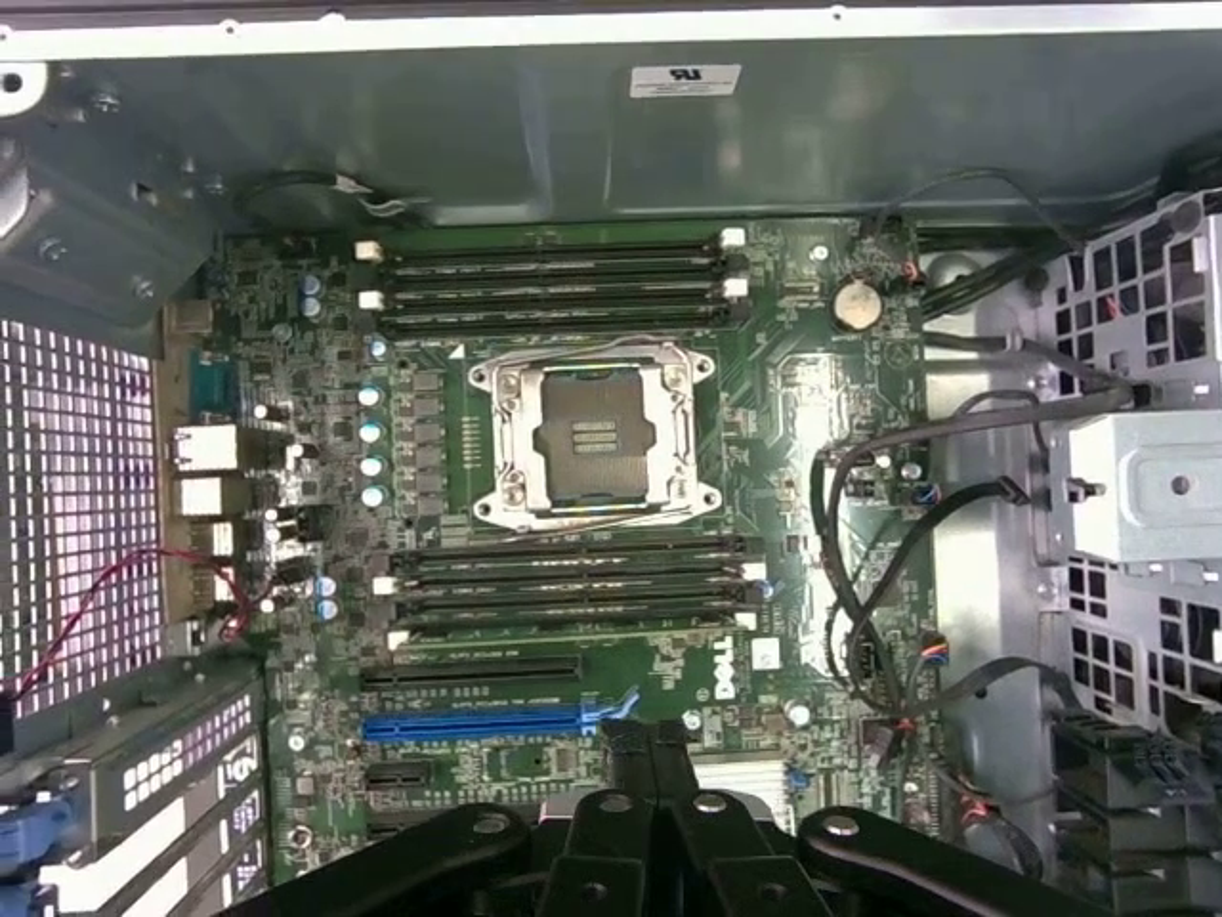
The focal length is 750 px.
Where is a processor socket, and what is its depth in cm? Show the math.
Position in the image: (592, 421)
Edges: (495, 442), (693, 431)
Span in pixels = √((693 - 495)² + (442 - 431)²) = 198 px
Real span ≈ 8.3 cm
Distance from the camera = focal length · real span / span in pixels = 750 · 8.3 / 198 = 31.4 cm
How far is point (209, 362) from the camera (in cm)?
31.0
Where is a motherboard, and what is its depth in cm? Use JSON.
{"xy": [520, 449], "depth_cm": 31.4}
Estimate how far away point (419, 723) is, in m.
0.31
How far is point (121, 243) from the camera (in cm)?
22.6
